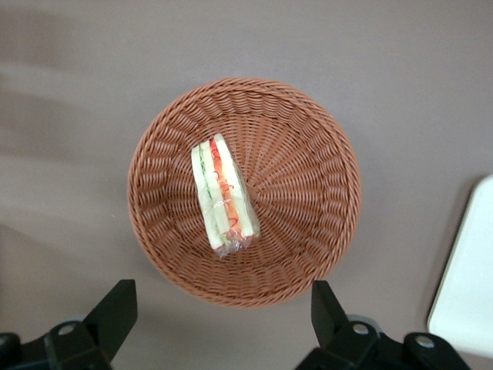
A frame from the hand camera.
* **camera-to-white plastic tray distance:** 448 mm
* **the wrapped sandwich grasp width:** 54 mm
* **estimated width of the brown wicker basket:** 288 mm
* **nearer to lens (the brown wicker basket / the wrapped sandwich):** the wrapped sandwich
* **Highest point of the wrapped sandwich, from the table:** 130 mm
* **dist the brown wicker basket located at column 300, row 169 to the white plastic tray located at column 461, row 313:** 333 mm
